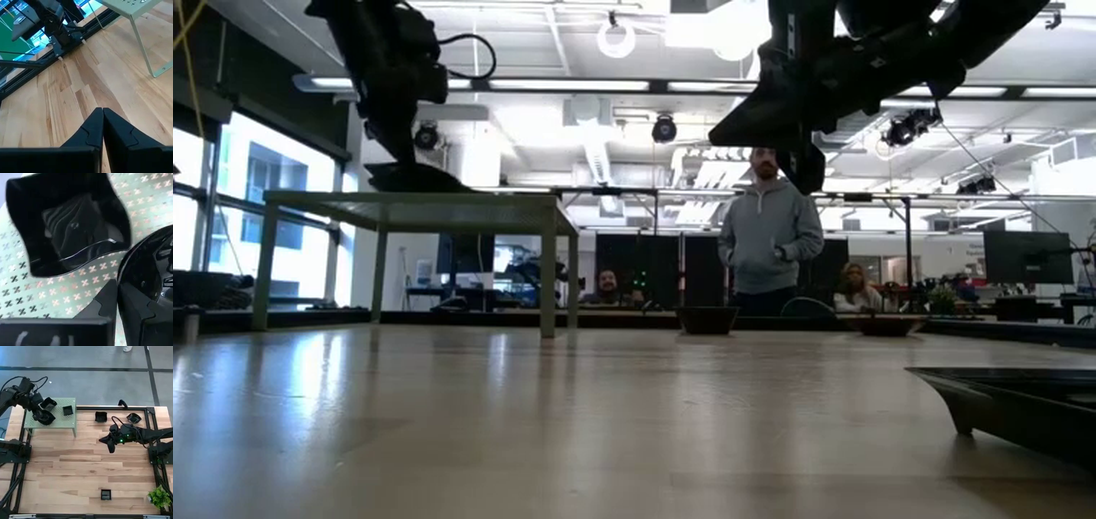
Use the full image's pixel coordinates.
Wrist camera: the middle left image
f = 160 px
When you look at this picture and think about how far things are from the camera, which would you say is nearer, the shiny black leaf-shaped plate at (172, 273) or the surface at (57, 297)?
shiny black leaf-shaped plate at (172, 273)
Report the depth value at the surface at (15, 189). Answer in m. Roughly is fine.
0.14
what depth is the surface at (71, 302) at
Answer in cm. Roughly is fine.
16
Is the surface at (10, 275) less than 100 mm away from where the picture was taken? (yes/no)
No
